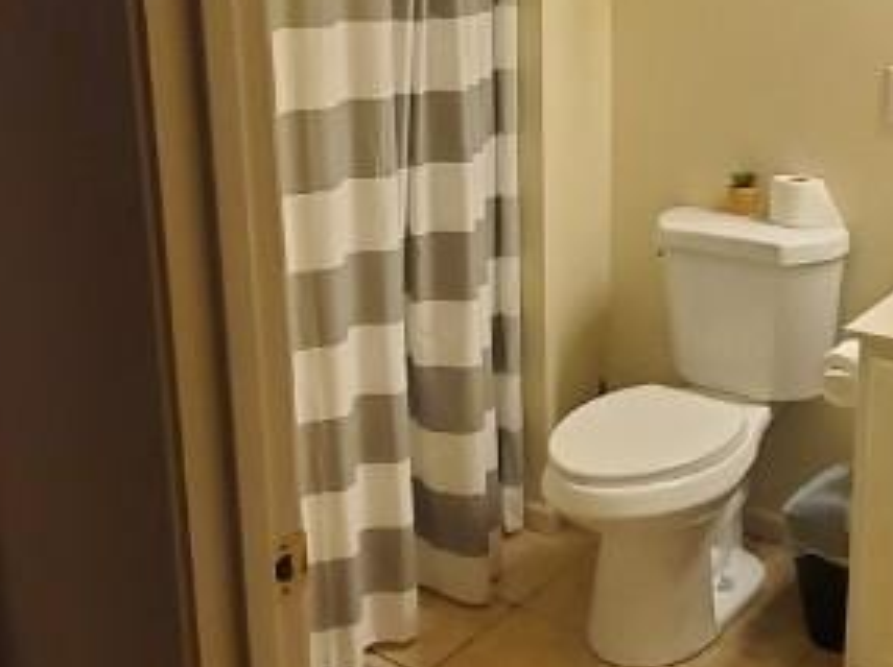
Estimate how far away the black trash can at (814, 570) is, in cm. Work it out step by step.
Edges: (833, 466), (828, 653)
Physical span ≈ 36.7 cm
Span in pixels = √((833 - 828)² + (653 - 466)²) = 187 px
Focal length ≈ 1090 px
Depth = focal length · physical span / span in pixels = 1090 · 36.7 / 187 = 213.9 cm
